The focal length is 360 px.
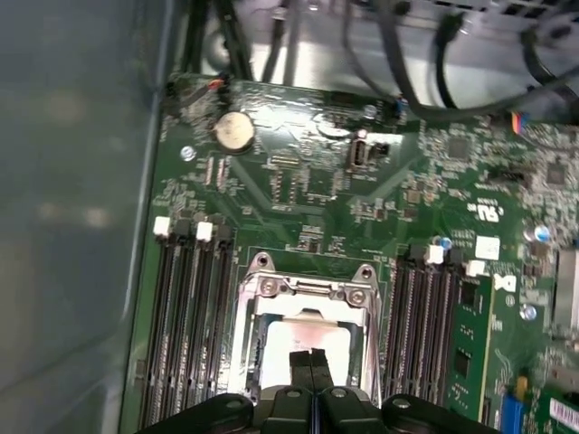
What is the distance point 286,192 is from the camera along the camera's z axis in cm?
19.3

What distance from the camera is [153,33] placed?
0.172 meters

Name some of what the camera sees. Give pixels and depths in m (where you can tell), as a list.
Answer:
- cpu [288,347]
- socket [312,291]: 0.187 m

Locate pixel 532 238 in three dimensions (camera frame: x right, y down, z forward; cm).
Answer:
(13.6, 1.0, 19.8)

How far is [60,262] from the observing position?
0.389 feet

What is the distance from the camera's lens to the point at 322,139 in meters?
0.195

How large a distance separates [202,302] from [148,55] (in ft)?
0.407

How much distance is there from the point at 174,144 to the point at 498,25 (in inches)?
8.04

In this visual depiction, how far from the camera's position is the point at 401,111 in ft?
0.586

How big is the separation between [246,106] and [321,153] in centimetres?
4.8

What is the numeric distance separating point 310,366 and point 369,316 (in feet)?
0.205

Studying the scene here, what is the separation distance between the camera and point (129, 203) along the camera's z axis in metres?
0.171

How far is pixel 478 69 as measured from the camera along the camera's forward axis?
21.4 centimetres

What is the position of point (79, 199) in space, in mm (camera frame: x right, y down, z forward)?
(-74, -8, 126)

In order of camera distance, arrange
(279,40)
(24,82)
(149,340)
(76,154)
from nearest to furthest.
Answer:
(24,82)
(76,154)
(149,340)
(279,40)

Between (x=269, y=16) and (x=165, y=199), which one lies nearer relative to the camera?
(x=165, y=199)

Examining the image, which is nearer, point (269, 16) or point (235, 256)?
point (235, 256)

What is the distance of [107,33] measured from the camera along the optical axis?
0.131 meters
